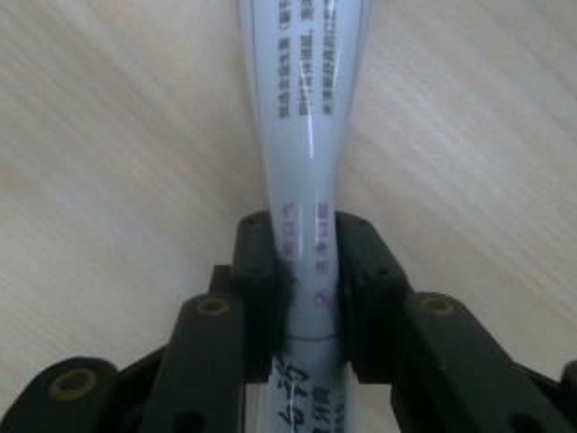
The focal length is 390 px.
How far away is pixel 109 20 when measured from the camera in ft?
0.33

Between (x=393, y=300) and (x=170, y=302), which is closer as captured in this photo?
(x=393, y=300)

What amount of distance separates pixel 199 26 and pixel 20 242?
0.276ft

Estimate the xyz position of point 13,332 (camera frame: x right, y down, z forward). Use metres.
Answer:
(-0.090, 0.038, 0.122)

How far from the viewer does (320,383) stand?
0.09m

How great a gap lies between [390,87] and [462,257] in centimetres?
5.5

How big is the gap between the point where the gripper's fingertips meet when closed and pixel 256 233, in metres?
0.03

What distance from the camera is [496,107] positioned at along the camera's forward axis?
111 millimetres

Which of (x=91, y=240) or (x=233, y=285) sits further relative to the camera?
(x=91, y=240)

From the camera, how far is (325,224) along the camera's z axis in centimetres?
7.8

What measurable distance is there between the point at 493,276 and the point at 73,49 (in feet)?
0.46

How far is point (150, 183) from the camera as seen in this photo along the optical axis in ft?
0.37

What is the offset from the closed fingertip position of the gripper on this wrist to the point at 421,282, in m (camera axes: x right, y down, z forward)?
(0.039, 0.012, 0.010)

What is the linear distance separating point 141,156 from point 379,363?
83 mm

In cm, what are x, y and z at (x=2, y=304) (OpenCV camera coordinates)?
(-9.2, 2.8, 12.0)

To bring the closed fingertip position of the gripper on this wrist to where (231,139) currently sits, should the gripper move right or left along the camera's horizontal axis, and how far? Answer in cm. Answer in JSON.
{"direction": "left", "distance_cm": 1.8}

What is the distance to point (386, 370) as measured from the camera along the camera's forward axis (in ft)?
0.26

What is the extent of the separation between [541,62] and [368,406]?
0.353ft

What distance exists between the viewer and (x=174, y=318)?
123 mm

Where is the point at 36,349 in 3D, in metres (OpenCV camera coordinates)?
(-0.083, 0.044, 0.124)

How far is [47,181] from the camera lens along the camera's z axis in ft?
0.36

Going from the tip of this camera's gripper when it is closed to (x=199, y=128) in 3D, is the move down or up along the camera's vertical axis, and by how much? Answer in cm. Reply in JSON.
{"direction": "up", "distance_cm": 3.3}

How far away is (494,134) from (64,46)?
122mm

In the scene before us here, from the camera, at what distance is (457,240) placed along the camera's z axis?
0.12 m

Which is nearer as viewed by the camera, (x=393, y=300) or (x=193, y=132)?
(x=393, y=300)
